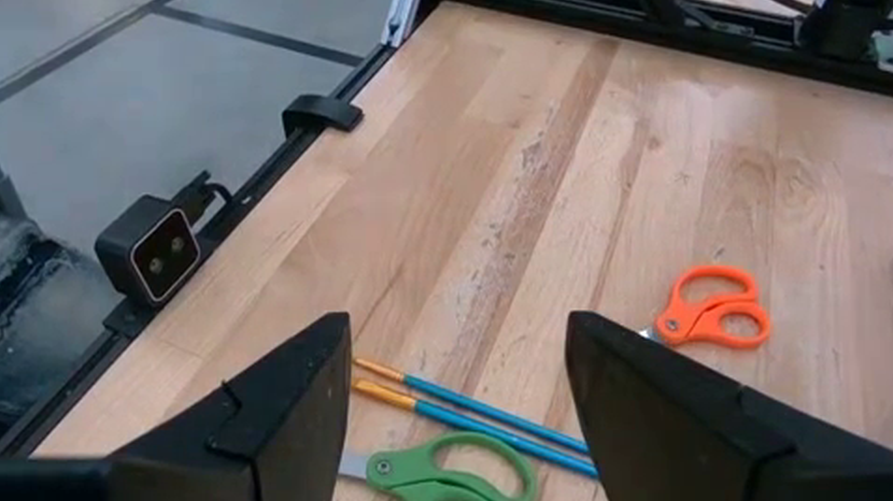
From the camera's viewpoint, should the orange-handled scissors @ (688, 322) be moved right or left to close the sideways gap to the green-handled scissors @ (402, 472)? Format: JSON
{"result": "left"}
To shift a zoomed-in viewing window from the green-handled scissors @ (402, 472) over to the orange-handled scissors @ (688, 322), would the window move left or right? Format: JSON
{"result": "right"}
